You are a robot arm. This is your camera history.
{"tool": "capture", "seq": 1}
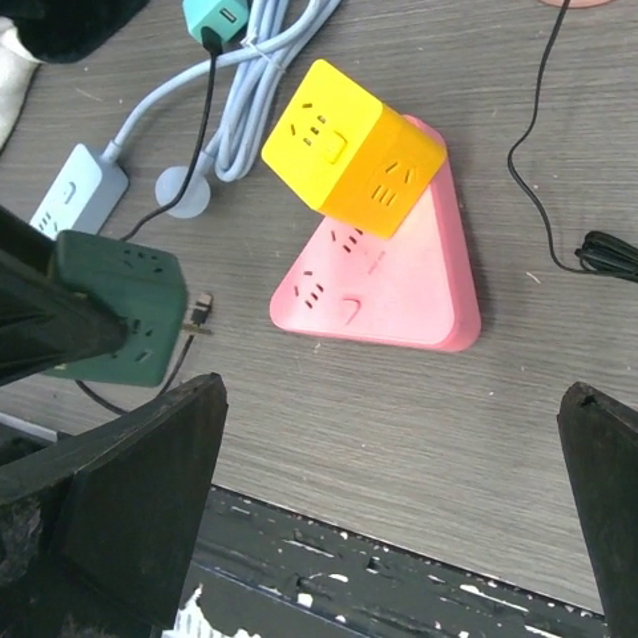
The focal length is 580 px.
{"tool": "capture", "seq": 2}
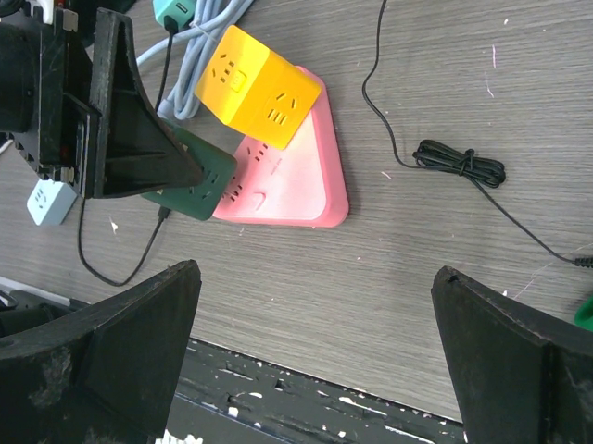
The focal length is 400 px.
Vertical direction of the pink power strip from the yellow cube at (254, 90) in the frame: down
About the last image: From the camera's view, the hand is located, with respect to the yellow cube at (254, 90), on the right.
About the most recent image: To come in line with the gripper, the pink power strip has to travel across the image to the right.
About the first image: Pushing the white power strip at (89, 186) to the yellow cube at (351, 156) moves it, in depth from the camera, closer
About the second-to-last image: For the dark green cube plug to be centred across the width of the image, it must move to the right.
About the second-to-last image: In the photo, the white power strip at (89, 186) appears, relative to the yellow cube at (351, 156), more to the left.
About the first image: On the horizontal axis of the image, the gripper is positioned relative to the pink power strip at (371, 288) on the right.
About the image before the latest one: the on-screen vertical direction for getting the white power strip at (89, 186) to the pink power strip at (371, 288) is down
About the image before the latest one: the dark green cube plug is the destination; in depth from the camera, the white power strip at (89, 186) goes closer
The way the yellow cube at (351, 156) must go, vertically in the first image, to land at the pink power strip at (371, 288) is down.
